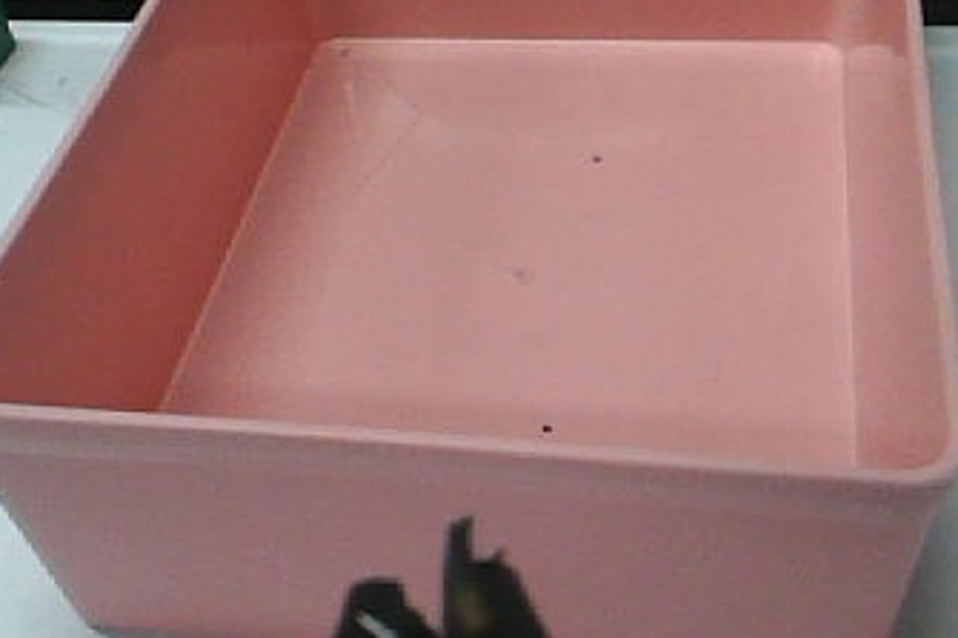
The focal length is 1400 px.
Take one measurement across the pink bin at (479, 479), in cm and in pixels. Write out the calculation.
Real size ≈ 23.7 cm
Edges: (1, 248), (945, 248)
Size in the image = 945 - 1 = 944 px
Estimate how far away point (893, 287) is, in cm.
37.8
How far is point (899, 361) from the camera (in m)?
0.36
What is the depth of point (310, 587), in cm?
36.2
